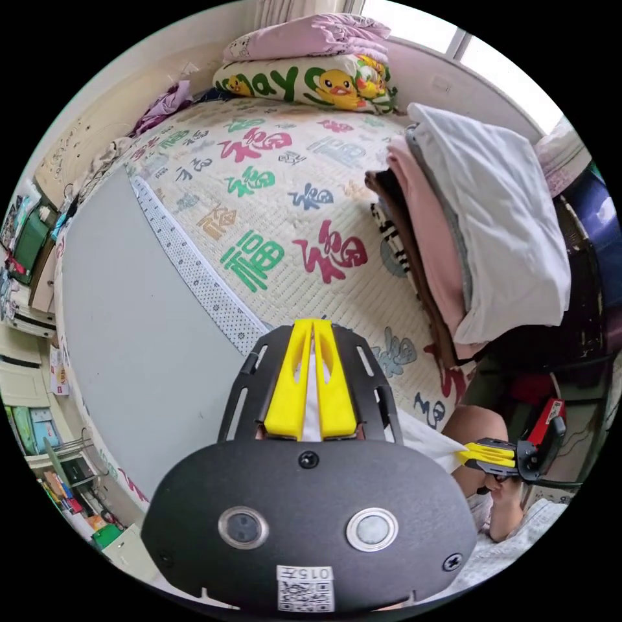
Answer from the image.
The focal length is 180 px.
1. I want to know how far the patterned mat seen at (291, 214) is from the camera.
31.7 cm
